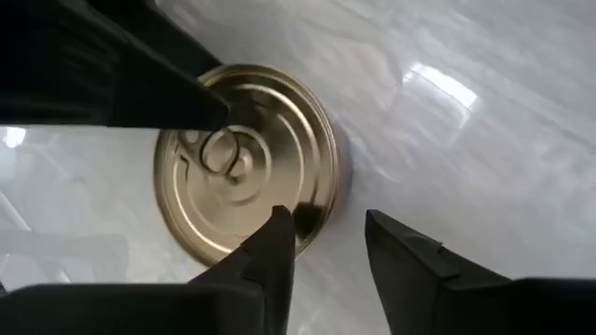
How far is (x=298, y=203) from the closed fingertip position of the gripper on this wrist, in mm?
14

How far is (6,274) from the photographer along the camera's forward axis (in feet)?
0.823

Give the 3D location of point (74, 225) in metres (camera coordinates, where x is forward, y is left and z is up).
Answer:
(0.221, 0.169, -0.042)

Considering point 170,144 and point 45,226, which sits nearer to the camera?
point 170,144

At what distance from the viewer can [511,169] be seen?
0.125m

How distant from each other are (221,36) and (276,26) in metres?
0.036

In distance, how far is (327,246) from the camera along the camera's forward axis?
0.152m

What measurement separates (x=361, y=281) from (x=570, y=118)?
0.111 metres

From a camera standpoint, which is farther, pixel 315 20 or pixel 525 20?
pixel 315 20

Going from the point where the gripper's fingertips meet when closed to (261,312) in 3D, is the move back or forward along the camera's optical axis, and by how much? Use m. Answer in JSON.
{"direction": "back", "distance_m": 0.051}

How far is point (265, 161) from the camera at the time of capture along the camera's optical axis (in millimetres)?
117

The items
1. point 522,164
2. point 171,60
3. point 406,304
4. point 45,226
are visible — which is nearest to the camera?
point 406,304

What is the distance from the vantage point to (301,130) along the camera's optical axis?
0.115 meters

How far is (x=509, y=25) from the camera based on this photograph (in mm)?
126

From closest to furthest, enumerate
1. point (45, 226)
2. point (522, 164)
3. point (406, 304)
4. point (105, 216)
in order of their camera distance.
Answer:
point (406, 304) → point (522, 164) → point (105, 216) → point (45, 226)

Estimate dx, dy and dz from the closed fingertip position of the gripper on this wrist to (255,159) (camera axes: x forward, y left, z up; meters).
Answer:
(0.010, 0.029, 0.022)

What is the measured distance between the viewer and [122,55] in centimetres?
9.4

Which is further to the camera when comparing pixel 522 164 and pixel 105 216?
pixel 105 216

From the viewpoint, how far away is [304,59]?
15.8cm

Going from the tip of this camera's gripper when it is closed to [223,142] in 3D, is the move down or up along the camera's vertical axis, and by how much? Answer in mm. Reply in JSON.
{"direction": "up", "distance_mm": 29}

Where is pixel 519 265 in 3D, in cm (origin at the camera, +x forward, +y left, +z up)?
(12.3, -9.0, -4.0)

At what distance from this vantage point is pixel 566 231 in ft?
0.387

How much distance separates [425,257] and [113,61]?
0.107 m

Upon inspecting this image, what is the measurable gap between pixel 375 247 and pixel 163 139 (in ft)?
0.339

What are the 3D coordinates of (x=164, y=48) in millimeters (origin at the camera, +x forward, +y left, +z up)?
(151, 70, 61)

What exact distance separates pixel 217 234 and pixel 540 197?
0.133 m

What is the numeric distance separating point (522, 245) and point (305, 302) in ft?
0.336
